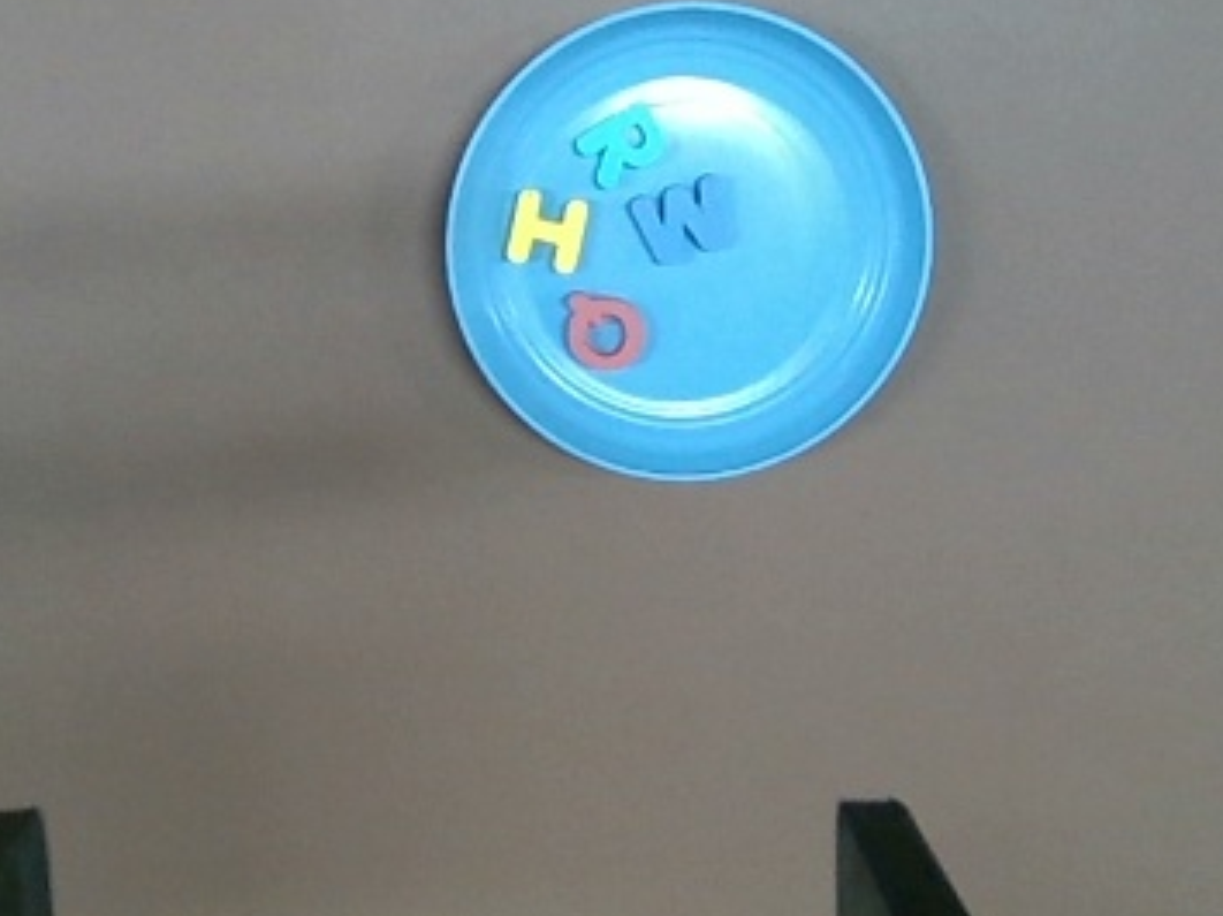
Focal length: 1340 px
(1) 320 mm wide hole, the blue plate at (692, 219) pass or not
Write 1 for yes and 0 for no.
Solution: 1
